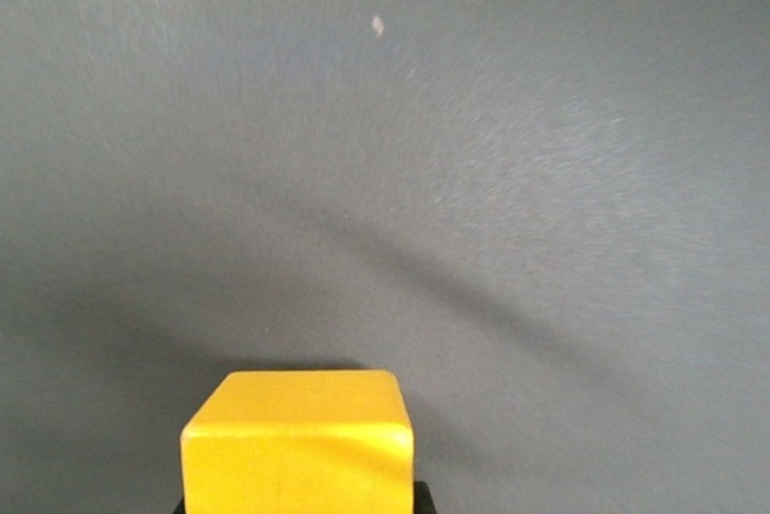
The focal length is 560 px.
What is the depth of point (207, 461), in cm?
11.9
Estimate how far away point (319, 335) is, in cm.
18.2
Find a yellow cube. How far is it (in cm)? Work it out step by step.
Pixel: (298, 456)
Edges: (186, 504), (412, 501)
Span in pixels = √((412 - 186)² + (504 - 501)²) = 226 px
True span ≈ 4.9 cm
Distance from the camera = focal length × true span / span in pixels = 560 × 4.9 / 226 = 12.1 cm
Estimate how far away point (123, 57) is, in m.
0.171
